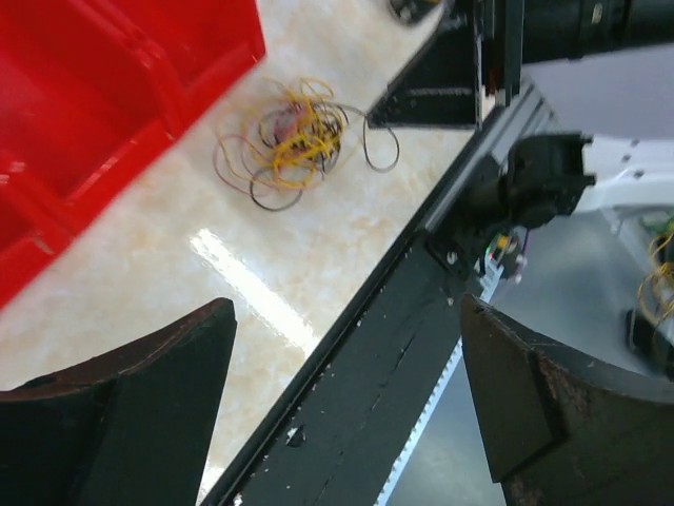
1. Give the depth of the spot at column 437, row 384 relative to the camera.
44.5 cm
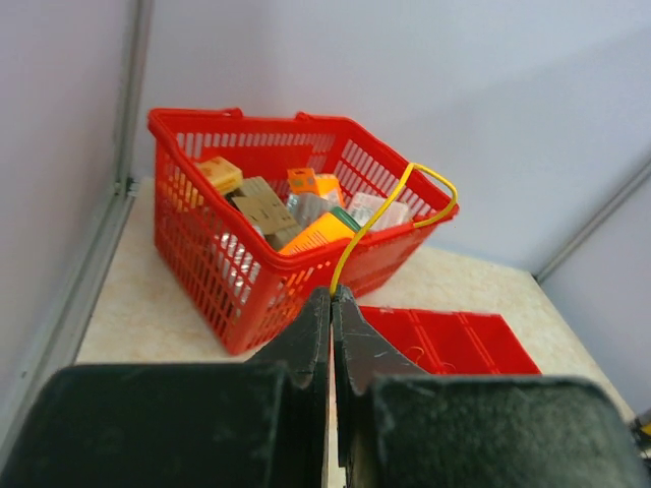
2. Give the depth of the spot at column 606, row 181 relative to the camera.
104.9 cm
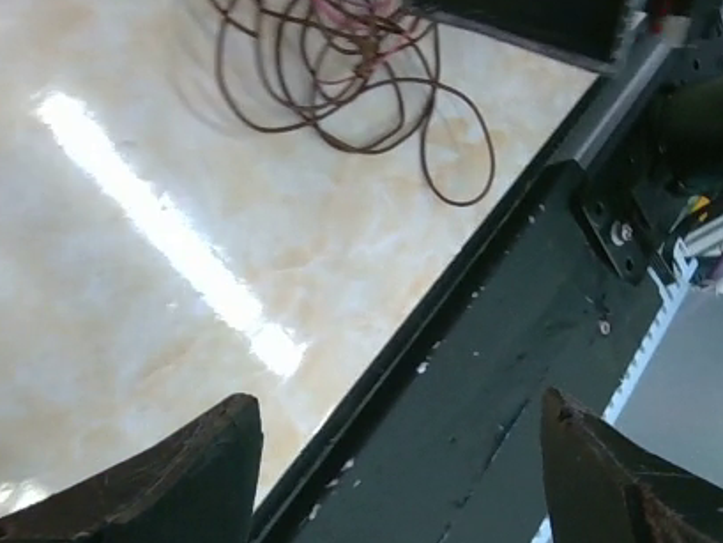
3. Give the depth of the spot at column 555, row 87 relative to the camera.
36.4 cm
